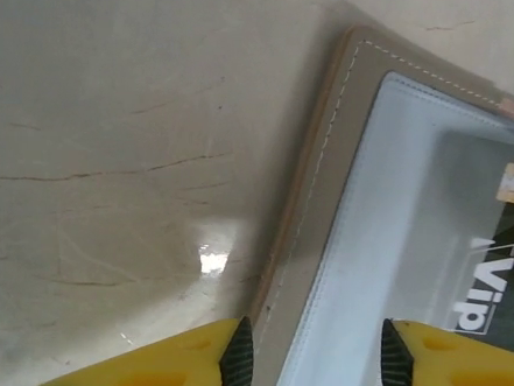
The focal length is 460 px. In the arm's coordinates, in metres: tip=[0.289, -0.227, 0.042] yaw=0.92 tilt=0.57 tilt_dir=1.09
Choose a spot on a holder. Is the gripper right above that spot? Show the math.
Holder: at (311, 163)
Spot straight below the gripper: (269, 290)
Gap right in the image: about 0.013 m
Gap up in the image: about 0.030 m
Image right, in the arm's axes = (cos(yaw), sin(yaw)) = (cos(0.92), sin(0.92)) = (0.606, 0.796)
Image up, in the arm's axes = (-sin(yaw), cos(yaw)) = (-0.796, 0.606)
Move = gap right * image right + gap up * image up = 0.013 * (0.606, 0.796) + 0.030 * (-0.796, 0.606) = (-0.016, 0.029) m
Goal = tip + move = (0.289, -0.227) + (-0.016, 0.029) = (0.273, -0.198) m
Distance to move = sqrt((-0.016)^2 + 0.029^2) = 0.033 m
Lined up (within 0.02 m)? 0.033 >= 0.02, so no
